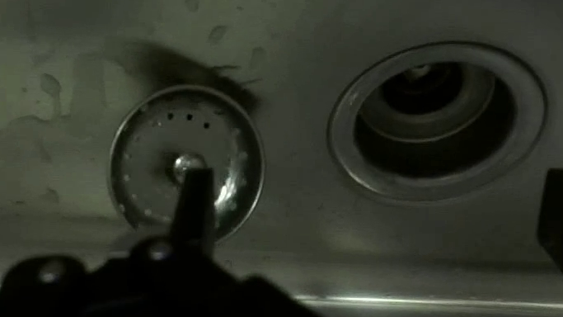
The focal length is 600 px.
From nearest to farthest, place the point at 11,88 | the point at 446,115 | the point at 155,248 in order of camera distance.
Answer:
1. the point at 155,248
2. the point at 11,88
3. the point at 446,115

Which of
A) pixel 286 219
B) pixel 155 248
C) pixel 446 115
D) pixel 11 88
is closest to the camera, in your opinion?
pixel 155 248

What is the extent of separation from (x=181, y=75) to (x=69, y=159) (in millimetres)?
93

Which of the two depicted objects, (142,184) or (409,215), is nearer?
(142,184)

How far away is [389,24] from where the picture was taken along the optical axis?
285 millimetres

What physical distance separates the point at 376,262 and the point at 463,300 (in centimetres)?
6.0

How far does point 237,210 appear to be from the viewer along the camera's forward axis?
0.335 meters

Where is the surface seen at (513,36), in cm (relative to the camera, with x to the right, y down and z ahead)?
(11.1, -5.9, 29.1)

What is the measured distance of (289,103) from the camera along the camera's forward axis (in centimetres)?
31.8

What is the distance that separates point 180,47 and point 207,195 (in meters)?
0.167

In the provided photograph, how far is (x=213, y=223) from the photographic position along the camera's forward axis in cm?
14.8

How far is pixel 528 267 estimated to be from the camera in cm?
41.1

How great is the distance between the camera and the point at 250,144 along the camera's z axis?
1.056ft

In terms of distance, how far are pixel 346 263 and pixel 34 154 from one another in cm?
20.7

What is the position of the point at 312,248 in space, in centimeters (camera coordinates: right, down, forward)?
(2.0, 5.9, 40.3)

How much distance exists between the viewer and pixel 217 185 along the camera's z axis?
33.3 cm

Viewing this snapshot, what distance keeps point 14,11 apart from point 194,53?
0.086 m

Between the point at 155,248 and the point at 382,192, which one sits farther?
the point at 382,192

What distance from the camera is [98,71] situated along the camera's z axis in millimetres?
300

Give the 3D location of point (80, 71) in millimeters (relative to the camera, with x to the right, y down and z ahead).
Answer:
(-102, -44, 300)

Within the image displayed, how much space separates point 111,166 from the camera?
12.81 inches

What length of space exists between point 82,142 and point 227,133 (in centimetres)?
8.4

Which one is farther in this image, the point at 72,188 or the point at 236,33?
the point at 72,188
